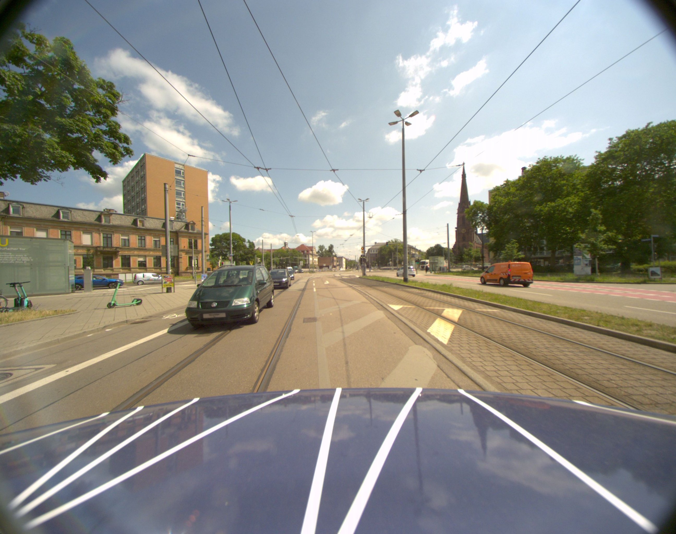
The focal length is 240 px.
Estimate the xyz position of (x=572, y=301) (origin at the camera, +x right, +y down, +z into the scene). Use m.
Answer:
(10.65, 1.46, 10.86)

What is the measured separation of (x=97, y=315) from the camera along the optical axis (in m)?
9.28

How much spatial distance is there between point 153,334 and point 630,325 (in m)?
12.4

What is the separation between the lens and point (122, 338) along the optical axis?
6270mm

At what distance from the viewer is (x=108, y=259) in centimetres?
4675

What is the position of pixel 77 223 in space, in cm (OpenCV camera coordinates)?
(-4773, -834, 4321)

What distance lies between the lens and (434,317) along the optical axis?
7.73 metres

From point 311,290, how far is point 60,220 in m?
53.6

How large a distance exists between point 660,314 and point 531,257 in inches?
1995

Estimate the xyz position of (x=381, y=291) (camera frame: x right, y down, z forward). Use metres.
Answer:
(2.86, 1.46, 16.02)

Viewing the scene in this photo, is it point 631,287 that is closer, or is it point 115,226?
point 631,287

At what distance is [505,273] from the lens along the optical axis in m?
17.0

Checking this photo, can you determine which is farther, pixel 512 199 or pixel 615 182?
pixel 512 199

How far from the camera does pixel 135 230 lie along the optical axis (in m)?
49.6

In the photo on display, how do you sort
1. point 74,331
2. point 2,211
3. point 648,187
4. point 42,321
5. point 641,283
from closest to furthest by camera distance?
point 74,331 < point 42,321 < point 641,283 < point 648,187 < point 2,211

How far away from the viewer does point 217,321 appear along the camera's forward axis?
5.94m

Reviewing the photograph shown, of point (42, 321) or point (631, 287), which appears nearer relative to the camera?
point (42, 321)

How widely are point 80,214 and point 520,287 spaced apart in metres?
69.3

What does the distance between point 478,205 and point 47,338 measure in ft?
201

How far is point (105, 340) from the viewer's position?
20.1 feet

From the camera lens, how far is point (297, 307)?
33.5ft

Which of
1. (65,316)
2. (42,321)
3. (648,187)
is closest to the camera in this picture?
(42,321)

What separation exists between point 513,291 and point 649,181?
32.6 meters
